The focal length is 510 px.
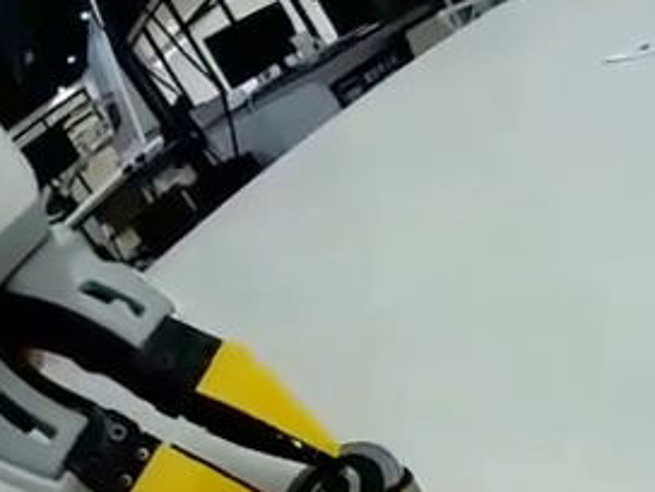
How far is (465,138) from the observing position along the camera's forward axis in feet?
1.227

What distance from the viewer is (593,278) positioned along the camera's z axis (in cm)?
17.2

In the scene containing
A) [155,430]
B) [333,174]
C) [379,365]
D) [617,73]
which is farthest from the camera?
[333,174]

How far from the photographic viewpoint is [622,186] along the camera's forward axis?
8.14 inches

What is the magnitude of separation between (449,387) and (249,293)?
202 mm

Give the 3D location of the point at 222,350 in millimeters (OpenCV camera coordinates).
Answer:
(-32, 31, 150)

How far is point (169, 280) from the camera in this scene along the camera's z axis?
0.500 m

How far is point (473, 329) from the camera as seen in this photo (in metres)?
0.189

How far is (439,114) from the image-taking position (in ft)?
1.530

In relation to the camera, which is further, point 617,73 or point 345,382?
point 617,73

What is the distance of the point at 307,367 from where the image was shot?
0.231 meters

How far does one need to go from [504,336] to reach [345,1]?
3315mm

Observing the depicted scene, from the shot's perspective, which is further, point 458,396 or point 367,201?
point 367,201

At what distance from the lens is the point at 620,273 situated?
165 millimetres

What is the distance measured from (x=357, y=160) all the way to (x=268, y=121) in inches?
77.39

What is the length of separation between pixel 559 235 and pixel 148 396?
17.7cm

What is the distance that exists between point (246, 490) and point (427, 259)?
0.525ft

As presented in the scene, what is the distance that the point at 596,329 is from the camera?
15.1 centimetres

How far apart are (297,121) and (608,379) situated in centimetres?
222.5

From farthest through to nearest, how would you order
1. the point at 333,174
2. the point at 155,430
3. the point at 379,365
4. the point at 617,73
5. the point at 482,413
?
the point at 333,174 → the point at 617,73 → the point at 155,430 → the point at 379,365 → the point at 482,413

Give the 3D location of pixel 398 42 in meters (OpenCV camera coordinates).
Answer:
(0.315, -0.934, 2.188)

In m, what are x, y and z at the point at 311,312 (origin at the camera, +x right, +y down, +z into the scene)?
(-0.009, 0.036, 0.276)

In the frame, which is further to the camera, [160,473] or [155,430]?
[155,430]
